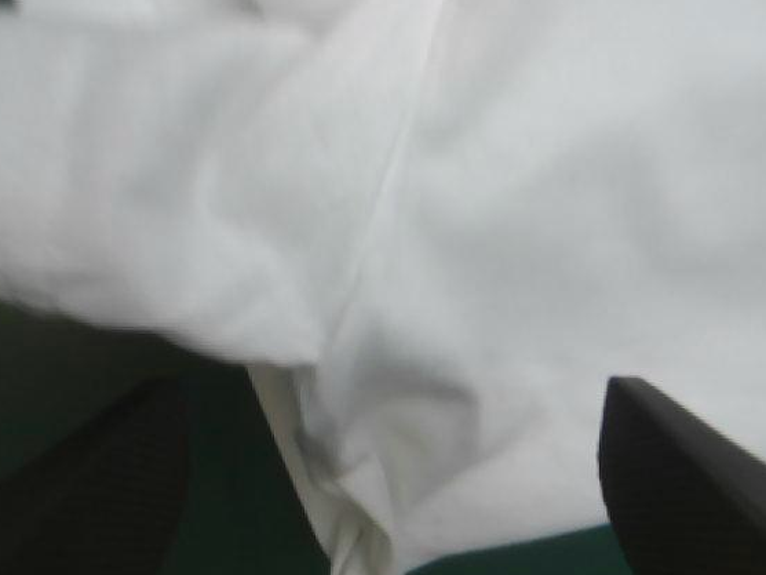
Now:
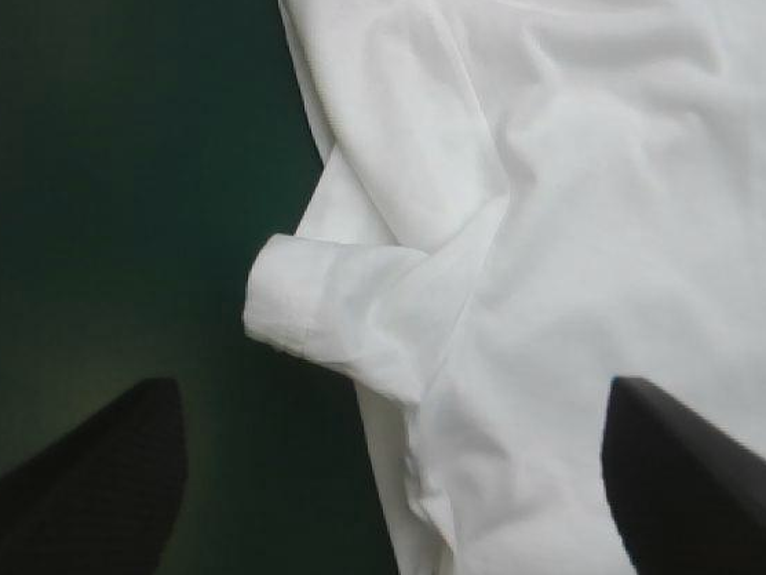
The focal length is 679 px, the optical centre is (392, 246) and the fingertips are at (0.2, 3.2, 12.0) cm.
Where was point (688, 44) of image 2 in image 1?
out of view
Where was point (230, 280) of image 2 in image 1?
out of view
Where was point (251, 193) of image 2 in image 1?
out of view
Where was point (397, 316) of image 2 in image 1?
[258, 195]
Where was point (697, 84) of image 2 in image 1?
out of view
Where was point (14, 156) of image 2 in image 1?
out of view
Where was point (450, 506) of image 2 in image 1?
[382, 471]
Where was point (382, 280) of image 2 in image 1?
[211, 118]
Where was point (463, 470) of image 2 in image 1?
[401, 418]
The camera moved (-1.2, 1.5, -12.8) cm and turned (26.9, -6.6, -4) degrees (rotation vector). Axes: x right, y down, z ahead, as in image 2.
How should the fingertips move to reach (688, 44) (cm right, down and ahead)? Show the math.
Same point in image 1: out of view, so can't triangulate
Depth by eye ≈ 28.2 cm
Right of the camera ≈ 12.1 cm
Down from the camera ≈ -8.3 cm
From the fingertips = (right, down, depth) - fingertips = (12.1, -8.3, 28.2) - (0.2, 3.2, 12.0) = (11.9, -11.5, 16.2) cm
If I closed now, would that point be between the fingertips? no
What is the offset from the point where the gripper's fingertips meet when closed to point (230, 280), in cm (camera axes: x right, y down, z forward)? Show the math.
Same point in image 1: out of view, so can't triangulate
Depth by eye ≈ 27.7 cm
Right of the camera = (x - centre x) * depth / focal length = (230 - 392) * 27.7 / 679 = -6.6 cm
Down from the camera = (y - centre y) * depth / focal length = (280 - 246) * 27.7 / 679 = 1.4 cm
From the fingertips = (right, down, depth) - fingertips = (-6.6, 1.4, 27.7) - (0.2, 3.2, 12.0) = (-6.8, -1.8, 15.7) cm
If I closed now, would that point be between the fingertips? no
